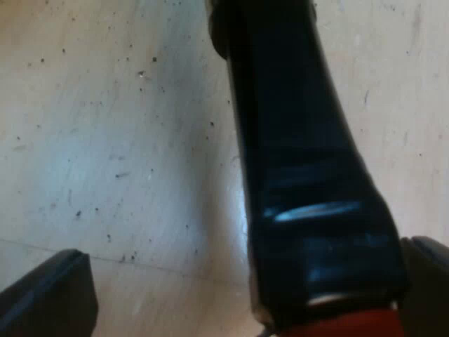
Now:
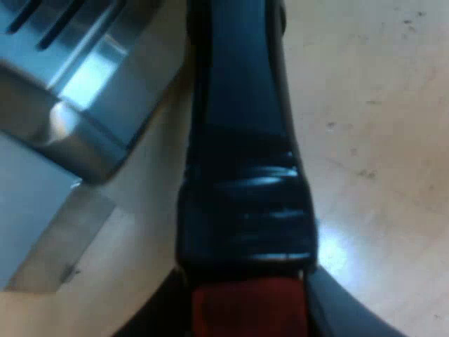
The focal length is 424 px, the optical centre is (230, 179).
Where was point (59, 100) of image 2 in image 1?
out of view
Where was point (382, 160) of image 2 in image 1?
[139, 239]
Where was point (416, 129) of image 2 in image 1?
[168, 193]
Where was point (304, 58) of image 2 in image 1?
[29, 148]
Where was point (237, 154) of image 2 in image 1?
moved
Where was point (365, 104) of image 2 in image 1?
[109, 182]
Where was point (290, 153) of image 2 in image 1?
moved
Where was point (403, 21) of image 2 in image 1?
[131, 74]
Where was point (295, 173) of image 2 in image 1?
moved
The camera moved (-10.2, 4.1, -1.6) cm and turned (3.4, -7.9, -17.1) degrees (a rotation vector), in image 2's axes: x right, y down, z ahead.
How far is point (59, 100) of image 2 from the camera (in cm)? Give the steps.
In image 1: out of view, so can't triangulate
Estimated depth ≈ 17.0 cm
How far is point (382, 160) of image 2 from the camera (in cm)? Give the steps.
In image 1: (139, 239)
Lens distortion: small
Without the rotation = (139, 239) rotated by (-3.4, 7.9, 17.1) degrees = (180, 242)
Parallax in x = 180 − 382 = -202 px
Pixels from centre = 180 − 230 = -50 px
Depth = (focal length × move right − pixels from centre × move ahead) / parallax = (424 × (-10.2) − (-50) × (-1.6)) / (-202) = (-4324.8 − 80) / (-202) = -4404.8 / (-202) = 21.8 cm
